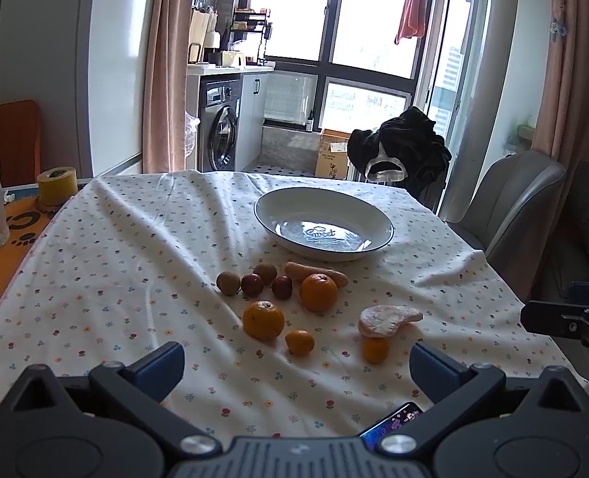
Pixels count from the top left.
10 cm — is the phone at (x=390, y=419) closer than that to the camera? No.
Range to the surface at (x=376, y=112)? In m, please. Looking through the camera, the surface at (x=376, y=112) is about 2.921 m away.
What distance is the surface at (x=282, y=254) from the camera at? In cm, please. Relative to the camera, the surface at (x=282, y=254) sits at a depth of 46.6 cm.
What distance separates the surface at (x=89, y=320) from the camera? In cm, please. From where the picture was taken, the surface at (x=89, y=320) is about 30.7 cm away.
